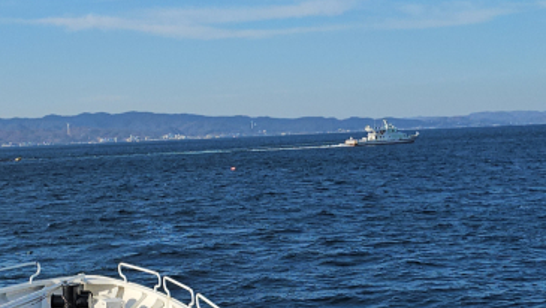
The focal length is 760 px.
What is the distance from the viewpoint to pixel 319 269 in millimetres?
39983

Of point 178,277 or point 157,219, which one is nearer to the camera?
point 178,277

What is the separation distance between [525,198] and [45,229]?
145 feet

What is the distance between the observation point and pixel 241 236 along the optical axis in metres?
53.0

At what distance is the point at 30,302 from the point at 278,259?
89.3ft

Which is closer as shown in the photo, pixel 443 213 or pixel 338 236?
pixel 338 236

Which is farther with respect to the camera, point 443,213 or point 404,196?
point 404,196

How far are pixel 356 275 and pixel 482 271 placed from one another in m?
6.15

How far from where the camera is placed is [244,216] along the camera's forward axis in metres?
66.3

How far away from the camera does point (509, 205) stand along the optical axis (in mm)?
67850

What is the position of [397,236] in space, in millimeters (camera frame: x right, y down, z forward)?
(8134, 5495, 51369)

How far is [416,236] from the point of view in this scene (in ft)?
167

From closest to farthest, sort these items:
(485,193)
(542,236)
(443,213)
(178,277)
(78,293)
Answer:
(78,293) → (178,277) → (542,236) → (443,213) → (485,193)

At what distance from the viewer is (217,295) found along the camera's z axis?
111 feet

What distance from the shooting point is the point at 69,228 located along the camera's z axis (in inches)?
2404

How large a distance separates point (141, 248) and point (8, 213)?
31.0 metres

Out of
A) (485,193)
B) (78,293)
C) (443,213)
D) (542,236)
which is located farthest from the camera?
(485,193)

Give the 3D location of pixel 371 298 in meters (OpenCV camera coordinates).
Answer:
(4.13, 6.10, 32.72)

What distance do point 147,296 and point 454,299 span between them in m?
18.4

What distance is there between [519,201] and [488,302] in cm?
4193

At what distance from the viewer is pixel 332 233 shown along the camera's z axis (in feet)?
177

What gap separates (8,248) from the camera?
162 ft

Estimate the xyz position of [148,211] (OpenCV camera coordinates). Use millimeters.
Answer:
(-12011, 5598, 72741)
